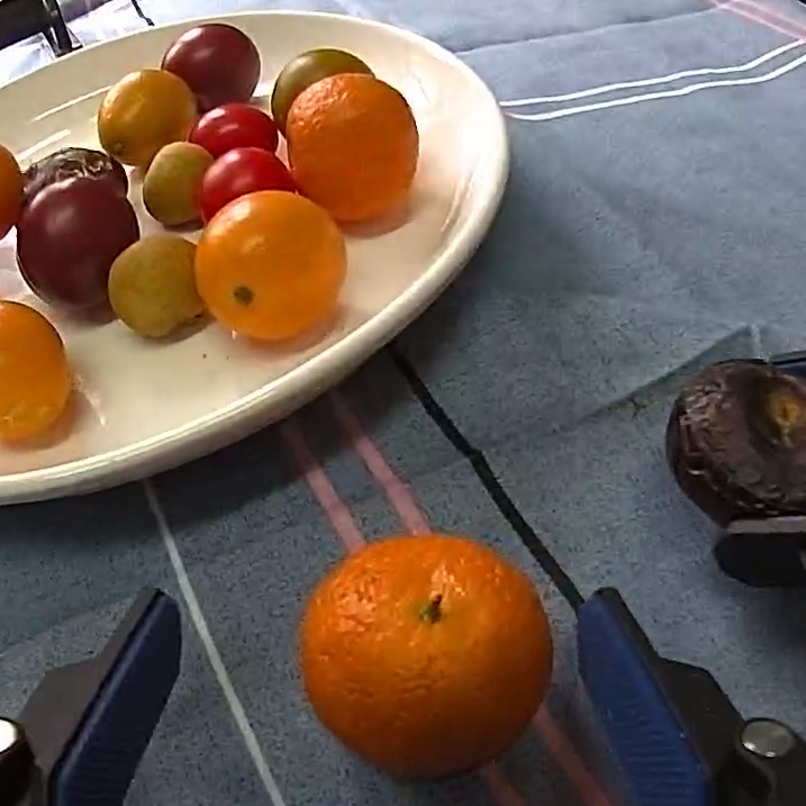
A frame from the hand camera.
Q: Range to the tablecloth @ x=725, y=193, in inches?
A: It's roughly 8.6 inches from the lens.
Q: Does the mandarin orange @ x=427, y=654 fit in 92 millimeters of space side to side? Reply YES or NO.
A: YES
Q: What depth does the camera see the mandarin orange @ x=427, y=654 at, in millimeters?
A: Estimated at 102 millimeters.
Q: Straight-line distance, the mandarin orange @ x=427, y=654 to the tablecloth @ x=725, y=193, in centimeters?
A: About 20.4 centimeters, straight-line.
